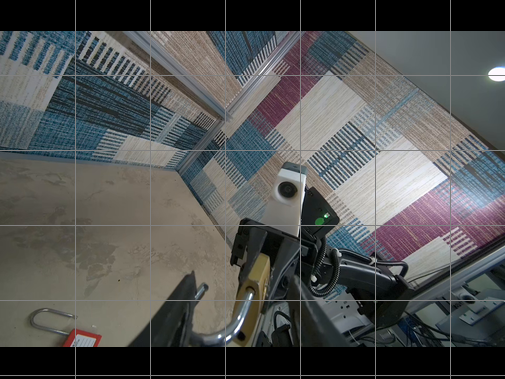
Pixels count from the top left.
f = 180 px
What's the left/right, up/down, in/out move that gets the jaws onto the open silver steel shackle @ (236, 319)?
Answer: It needs 3 millimetres left, 22 millimetres down and 4 millimetres back.
